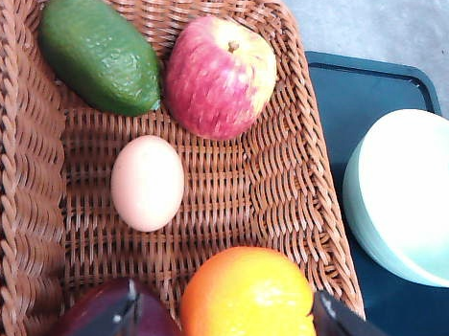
How far off is the brown woven basket from whoever took this picture?
Answer:
0.220 metres.
how far is it the red-streaked apple @ (x=219, y=78) to the green avocado @ (x=101, y=55)
Answer:
0.069 metres.
How far back from the lens is the cream egg?
Answer:
0.250 metres.
What's the red-streaked apple's width?
Answer:
0.067 metres.
